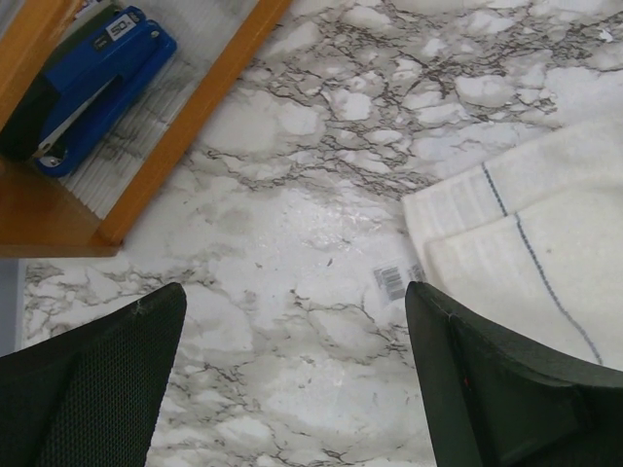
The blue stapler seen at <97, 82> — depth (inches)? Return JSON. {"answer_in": 12.3}
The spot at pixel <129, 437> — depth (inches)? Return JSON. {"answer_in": 4.0}
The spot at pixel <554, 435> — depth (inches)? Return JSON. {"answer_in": 2.3}
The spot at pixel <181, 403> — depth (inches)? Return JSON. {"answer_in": 13.1}
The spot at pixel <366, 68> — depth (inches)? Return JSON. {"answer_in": 12.3}
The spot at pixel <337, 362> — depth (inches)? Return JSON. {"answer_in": 12.1}
